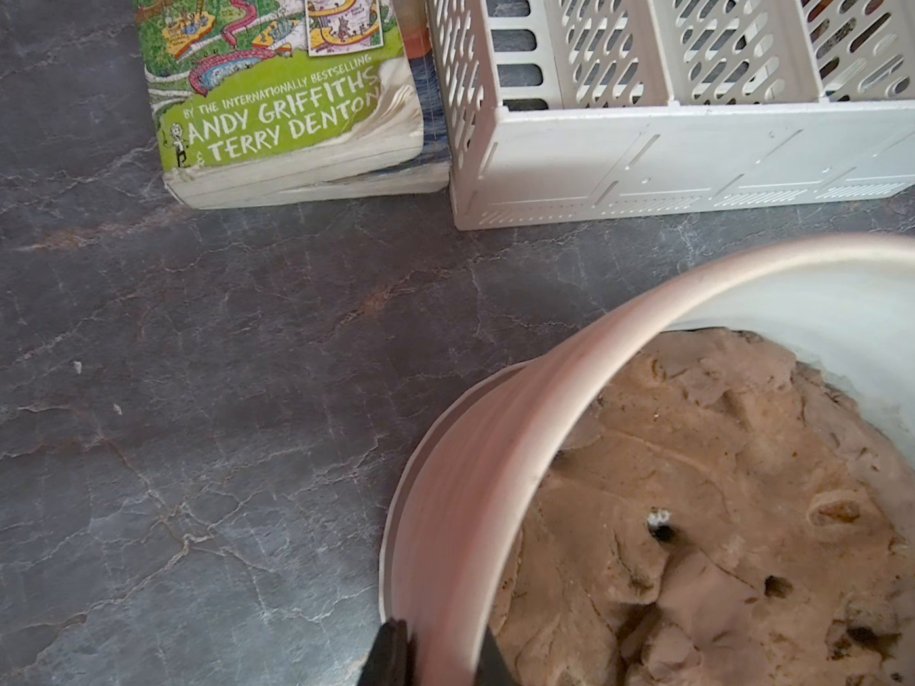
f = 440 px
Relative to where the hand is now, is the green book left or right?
Left, as far as I can tell.
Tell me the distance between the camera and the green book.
The green book sits about 0.221 m away.
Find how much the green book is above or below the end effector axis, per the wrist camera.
Target offset 0.117 m up.
